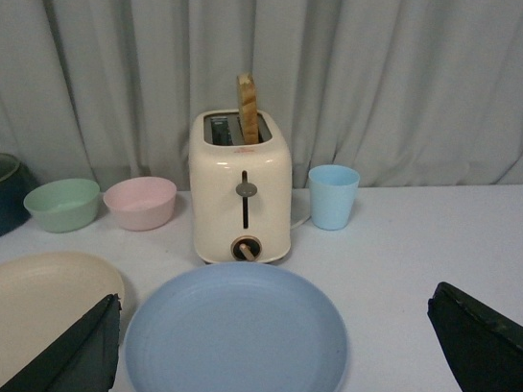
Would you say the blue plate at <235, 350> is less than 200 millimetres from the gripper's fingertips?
No
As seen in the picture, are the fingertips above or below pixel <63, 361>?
Above
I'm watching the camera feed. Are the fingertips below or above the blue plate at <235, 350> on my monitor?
Above
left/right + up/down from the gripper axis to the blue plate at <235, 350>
2 millimetres left, then 262 millimetres down
